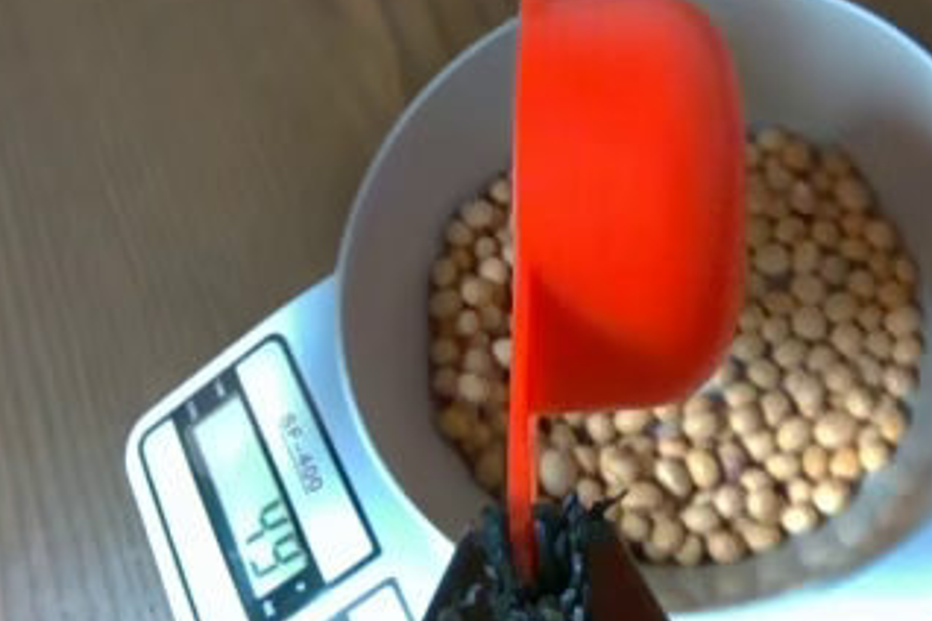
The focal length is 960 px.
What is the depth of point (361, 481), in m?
0.23
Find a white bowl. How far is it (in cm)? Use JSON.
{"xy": [836, 77], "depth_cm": 18.2}
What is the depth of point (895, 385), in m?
0.18
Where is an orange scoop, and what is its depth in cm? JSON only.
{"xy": [628, 109], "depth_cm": 12.4}
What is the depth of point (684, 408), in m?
0.19
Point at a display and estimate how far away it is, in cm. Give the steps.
Location: (271, 549)
Edge pixels: (213, 412), (282, 583)
Apparent size = sqrt((282 - 213)**2 + (583 - 412)**2) = 184 px
Actual size ~ 5.0 cm
Distance = focal length * actual size / apparent size = 960 * 5.0 / 184 = 26.1 cm
